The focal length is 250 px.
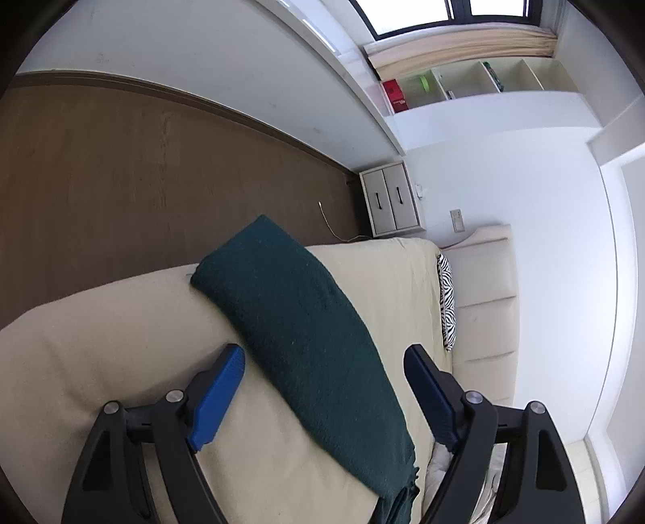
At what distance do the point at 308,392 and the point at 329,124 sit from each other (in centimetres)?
122.8

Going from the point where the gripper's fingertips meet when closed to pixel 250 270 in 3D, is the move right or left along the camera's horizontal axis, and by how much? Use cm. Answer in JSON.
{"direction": "left", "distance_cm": 3.8}

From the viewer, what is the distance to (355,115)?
0.990 meters

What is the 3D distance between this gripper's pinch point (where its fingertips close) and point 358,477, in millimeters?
182

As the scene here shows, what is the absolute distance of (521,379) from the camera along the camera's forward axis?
61.03 inches

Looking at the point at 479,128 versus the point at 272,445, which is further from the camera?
the point at 479,128

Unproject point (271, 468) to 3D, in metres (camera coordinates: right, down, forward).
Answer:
(-0.028, 0.104, 0.104)

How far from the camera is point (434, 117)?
1464 millimetres

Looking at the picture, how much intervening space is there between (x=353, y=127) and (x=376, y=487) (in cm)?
136.6

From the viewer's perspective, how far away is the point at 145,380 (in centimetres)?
7.3

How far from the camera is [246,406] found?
107 millimetres

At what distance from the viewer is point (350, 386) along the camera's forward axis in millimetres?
190

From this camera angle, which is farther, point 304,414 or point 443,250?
point 443,250

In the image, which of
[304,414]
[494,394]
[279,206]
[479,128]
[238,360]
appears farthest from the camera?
[494,394]

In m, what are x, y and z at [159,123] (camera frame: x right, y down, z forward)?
(-0.516, -0.492, 0.536)

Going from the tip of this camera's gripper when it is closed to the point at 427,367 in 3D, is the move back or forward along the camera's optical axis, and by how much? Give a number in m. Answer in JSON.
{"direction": "back", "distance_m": 0.039}

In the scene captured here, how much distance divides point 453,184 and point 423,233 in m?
0.501

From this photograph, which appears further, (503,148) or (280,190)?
(503,148)

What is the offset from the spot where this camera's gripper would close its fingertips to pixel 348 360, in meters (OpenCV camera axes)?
(0.021, 0.031, 0.060)

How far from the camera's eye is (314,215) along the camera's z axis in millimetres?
1296

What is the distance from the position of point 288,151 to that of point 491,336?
1.888m

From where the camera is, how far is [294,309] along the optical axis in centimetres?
14.7

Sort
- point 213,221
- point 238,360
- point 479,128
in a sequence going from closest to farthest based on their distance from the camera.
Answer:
point 238,360, point 213,221, point 479,128

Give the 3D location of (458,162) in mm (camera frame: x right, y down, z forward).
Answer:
(1084, -936, 1609)

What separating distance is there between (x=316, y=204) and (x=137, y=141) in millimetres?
988

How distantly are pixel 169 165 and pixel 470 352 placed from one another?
2.124m

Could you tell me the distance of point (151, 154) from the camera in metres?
0.528
